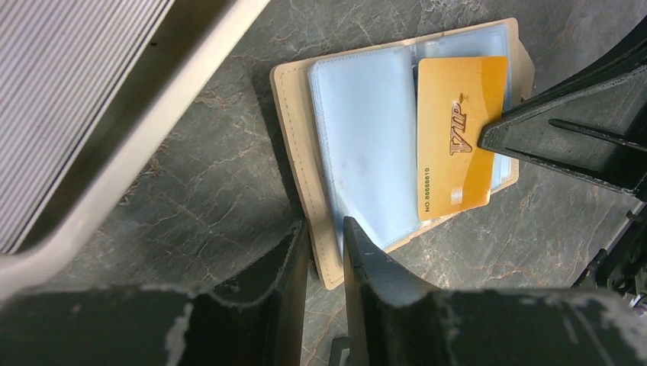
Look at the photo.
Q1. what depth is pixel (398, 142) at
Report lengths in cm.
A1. 16.1 cm

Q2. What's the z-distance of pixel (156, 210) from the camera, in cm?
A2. 12.2 cm

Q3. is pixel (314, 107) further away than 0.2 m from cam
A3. no

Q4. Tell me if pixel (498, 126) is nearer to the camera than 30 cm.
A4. yes

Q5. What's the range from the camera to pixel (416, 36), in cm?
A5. 17.0 cm

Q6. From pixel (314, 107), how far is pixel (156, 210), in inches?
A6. 2.9 in

